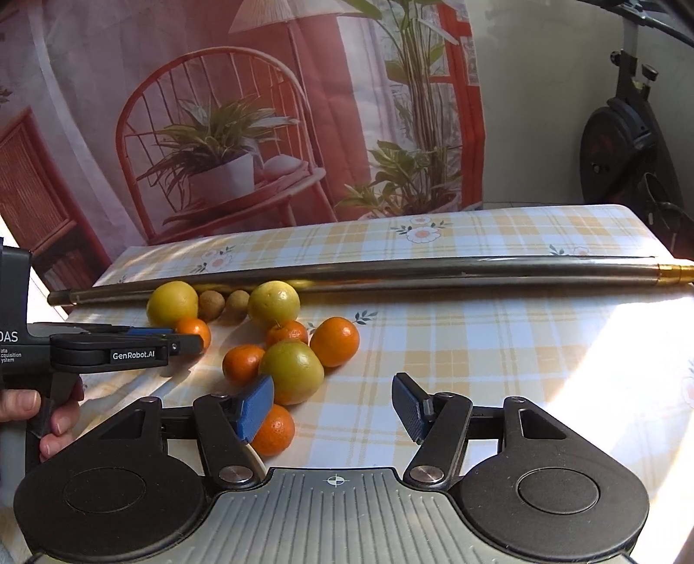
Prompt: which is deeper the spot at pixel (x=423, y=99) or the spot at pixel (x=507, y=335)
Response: The spot at pixel (x=423, y=99) is farther.

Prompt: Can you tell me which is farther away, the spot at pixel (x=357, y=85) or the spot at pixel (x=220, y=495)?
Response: My answer is the spot at pixel (x=357, y=85).

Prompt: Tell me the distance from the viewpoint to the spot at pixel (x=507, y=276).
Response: It's 0.251 m away.

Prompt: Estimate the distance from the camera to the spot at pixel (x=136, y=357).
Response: Looks like 0.180 m.

